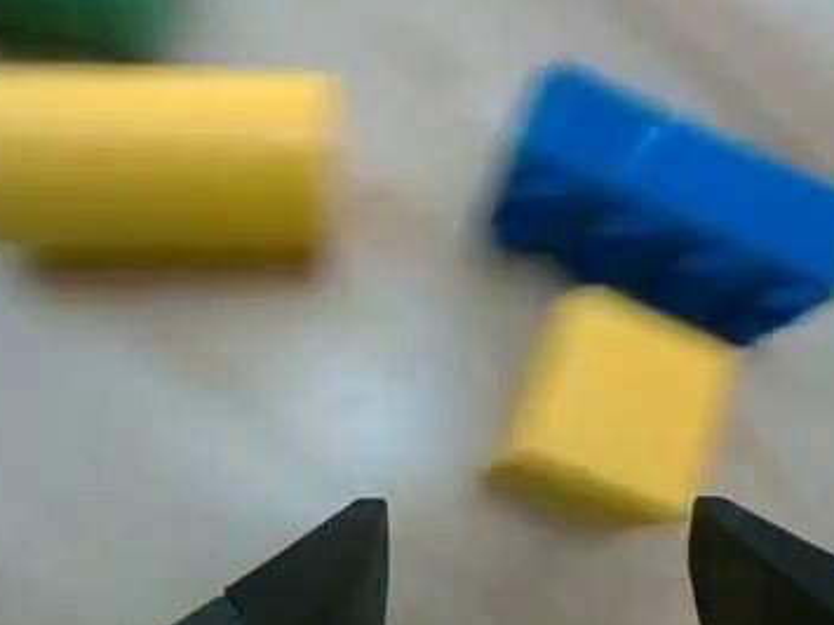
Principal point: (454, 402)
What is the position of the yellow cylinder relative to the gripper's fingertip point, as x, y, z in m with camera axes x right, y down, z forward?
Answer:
[-0.066, -0.057, 0.013]
